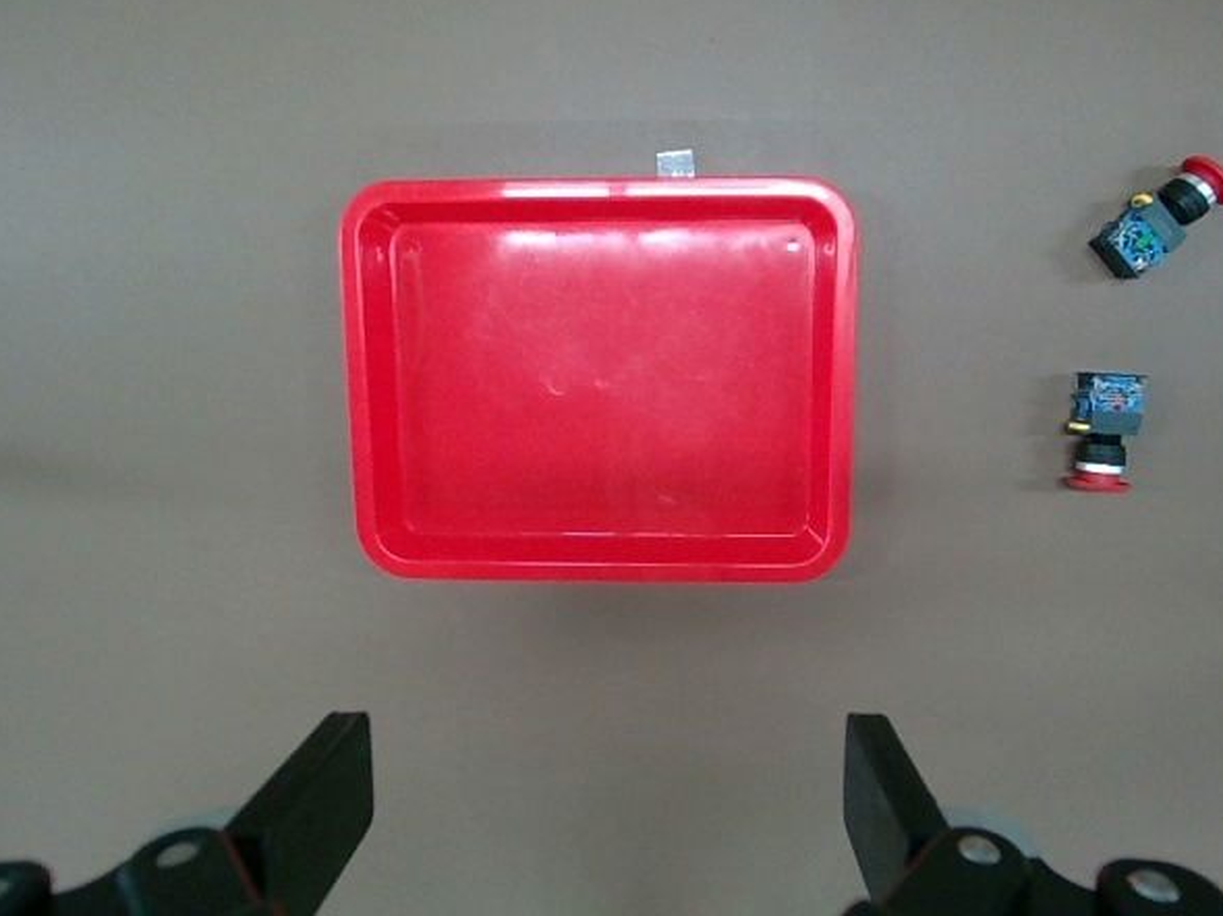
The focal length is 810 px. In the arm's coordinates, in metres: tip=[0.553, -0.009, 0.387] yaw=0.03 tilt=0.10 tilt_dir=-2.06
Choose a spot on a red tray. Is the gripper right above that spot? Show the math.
Red tray: at (602, 367)
Where the gripper would land: (674, 418)
Offset right in the picture ≈ -0.049 m
Offset up in the picture ≈ 0.035 m
Picture right, in the arm's axes = (cos(yaw), sin(yaw)) = (cos(0.03), sin(0.03)) = (1.000, 0.030)
Picture up, in the arm's axes = (-sin(yaw), cos(yaw)) = (-0.030, 1.000)
Move = offset right · picture right + offset up · picture up = -0.049 · (1.000, 0.030) + 0.035 · (-0.030, 1.000) = (-0.050, 0.034) m
Goal = tip + move = (0.553, -0.009) + (-0.050, 0.034) = (0.503, 0.025) m
Length of the move = √((-0.050)² + 0.034²) = 0.060 m
Lined up (within 0.02 m)? 0.060 ≥ 0.02, so no
